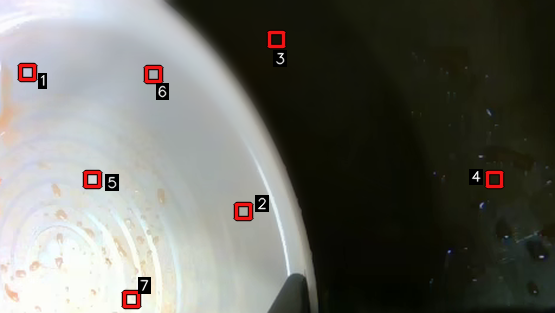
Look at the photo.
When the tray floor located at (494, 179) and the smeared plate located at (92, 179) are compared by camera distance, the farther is the smeared plate.
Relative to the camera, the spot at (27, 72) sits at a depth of 144 millimetres.
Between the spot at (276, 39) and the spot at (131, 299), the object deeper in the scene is the spot at (131, 299).
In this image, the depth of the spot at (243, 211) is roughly 115 millimetres.
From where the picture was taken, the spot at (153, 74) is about 124 millimetres away.
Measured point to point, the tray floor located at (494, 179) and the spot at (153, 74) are 102 millimetres apart.
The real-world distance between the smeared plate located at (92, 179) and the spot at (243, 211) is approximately 58 millimetres.
